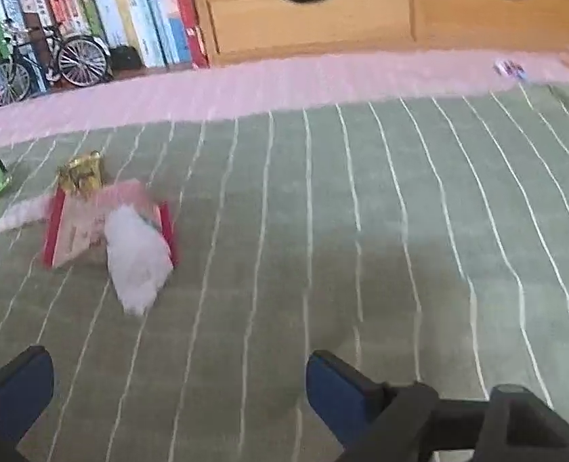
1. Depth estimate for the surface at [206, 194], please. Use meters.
approximately 0.344 meters
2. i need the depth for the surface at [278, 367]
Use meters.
approximately 0.228 meters
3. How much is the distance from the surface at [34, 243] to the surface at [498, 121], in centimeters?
approximately 37.2 centimeters
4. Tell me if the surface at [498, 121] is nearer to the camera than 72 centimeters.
yes
